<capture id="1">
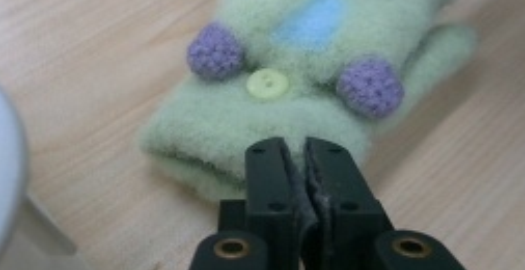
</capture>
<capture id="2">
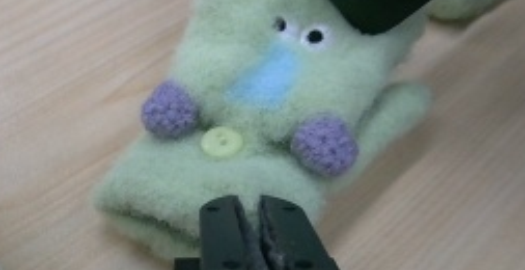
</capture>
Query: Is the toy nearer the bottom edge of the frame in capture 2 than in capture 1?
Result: Yes
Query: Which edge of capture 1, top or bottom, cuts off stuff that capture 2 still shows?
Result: Top
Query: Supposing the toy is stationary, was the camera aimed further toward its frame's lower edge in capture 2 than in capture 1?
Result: No
